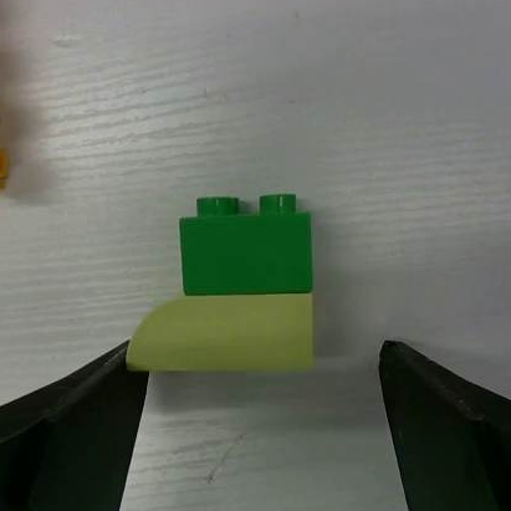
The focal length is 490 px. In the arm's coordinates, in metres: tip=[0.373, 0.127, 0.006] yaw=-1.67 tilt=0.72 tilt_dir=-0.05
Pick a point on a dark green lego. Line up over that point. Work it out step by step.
Dark green lego: pixel (234, 251)
Spot straight below the gripper: (261, 352)
Offset right in the image ≈ -0.005 m
Offset up in the image ≈ 0.033 m
Image right, in the arm's axes = (cos(yaw), sin(yaw)) = (cos(-1.67), sin(-1.67)) = (-0.099, -0.995)
Image up, in the arm's axes = (-sin(yaw), cos(yaw)) = (0.995, -0.099)
Move = offset right × image right + offset up × image up = -0.005 × (-0.099, -0.995) + 0.033 × (0.995, -0.099) = (0.033, 0.002) m
Target = tip + move = (0.373, 0.127) + (0.033, 0.002) = (0.406, 0.129) m
Length of the move = √(0.033² + 0.002²) = 0.033 m
Lined up before the move (within 0.02 m)? 0.033 ≥ 0.02, so no
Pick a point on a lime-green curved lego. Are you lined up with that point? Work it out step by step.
Lime-green curved lego: pixel (256, 332)
Spot straight below the gripper: (261, 352)
Offset right in the image ≈ 0.001 m
Offset up in the image ≈ 0.013 m
Image right, in the arm's axes = (cos(yaw), sin(yaw)) = (cos(-1.67), sin(-1.67)) = (-0.099, -0.995)
Image up, in the arm's axes = (-sin(yaw), cos(yaw)) = (0.995, -0.099)
Move = offset right × image right + offset up × image up = 0.001 × (-0.099, -0.995) + 0.013 × (0.995, -0.099) = (0.013, -0.002) m
Target = tip + move = (0.373, 0.127) + (0.013, -0.002) = (0.386, 0.125) m
Length of the move = √(0.013² + (-0.002)²) = 0.013 m
Lined up (within 0.02 m)? 0.013 < 0.02, so yes
